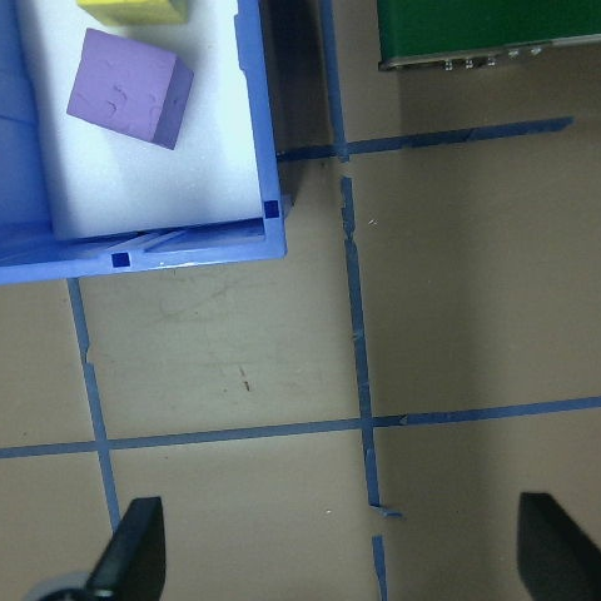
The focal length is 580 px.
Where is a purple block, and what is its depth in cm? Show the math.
Position in the image: (130, 90)
Edge pixels: (78, 72), (186, 105)
Size in pixels = √((186 − 78)² + (105 − 72)²) = 113 px
Actual size ≈ 7.6 cm
Distance = focal length × actual size / size in pixels = 580 × 7.6 / 113 = 39.0 cm
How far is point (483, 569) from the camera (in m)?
0.536
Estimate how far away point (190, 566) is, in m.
0.551
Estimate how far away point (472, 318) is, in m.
0.490
